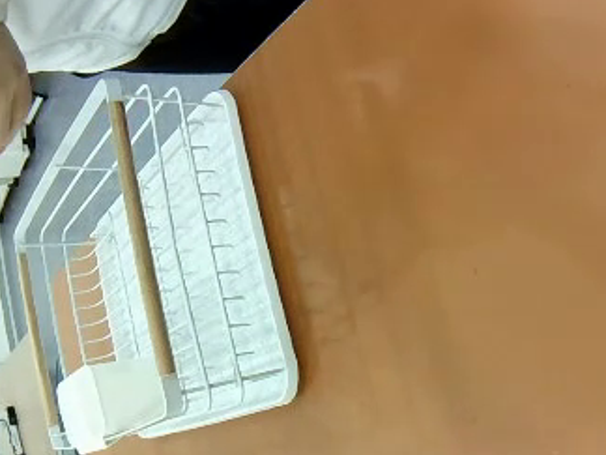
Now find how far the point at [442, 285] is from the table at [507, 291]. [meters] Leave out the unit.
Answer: 0.057
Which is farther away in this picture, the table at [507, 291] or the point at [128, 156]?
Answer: point at [128, 156]
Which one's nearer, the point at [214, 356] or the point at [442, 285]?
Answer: point at [442, 285]
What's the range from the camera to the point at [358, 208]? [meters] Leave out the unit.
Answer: 0.540
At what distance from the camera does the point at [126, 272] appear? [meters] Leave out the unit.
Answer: 0.938
